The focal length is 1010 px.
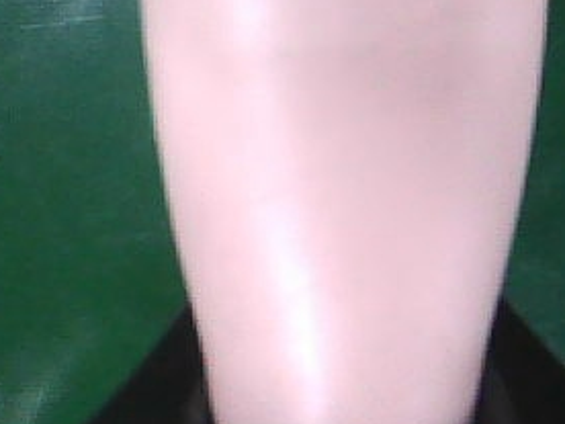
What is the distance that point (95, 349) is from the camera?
0.20 meters

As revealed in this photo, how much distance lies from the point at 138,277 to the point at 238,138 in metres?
0.12

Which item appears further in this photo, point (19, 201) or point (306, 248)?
point (19, 201)

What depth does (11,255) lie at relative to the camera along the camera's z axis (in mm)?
200

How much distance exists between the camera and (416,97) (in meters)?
0.09

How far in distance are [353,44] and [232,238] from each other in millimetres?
21

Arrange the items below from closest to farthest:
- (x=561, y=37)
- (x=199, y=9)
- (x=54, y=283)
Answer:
1. (x=199, y=9)
2. (x=561, y=37)
3. (x=54, y=283)

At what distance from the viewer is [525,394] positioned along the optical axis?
0.300ft

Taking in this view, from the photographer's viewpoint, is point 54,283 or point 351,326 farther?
point 54,283

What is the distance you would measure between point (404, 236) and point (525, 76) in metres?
0.02

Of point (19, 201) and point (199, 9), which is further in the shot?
point (19, 201)

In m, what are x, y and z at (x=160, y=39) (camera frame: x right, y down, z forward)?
(-0.011, -0.016, 0.092)

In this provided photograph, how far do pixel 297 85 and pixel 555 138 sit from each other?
0.366 ft

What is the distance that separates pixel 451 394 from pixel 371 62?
0.097 feet

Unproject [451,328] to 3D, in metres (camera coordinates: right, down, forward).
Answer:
(0.015, 0.010, 0.092)

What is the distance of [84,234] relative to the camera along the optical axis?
19.8cm

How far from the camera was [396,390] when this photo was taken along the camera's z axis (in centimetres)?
8.9

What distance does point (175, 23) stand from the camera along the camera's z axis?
3.52 inches

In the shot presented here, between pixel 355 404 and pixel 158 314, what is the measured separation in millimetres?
116

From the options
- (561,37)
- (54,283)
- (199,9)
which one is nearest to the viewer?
(199,9)

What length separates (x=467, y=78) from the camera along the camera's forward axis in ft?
0.29

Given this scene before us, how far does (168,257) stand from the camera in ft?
0.65

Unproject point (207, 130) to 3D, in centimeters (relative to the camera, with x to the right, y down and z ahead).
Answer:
(-0.7, -0.7, 9.0)
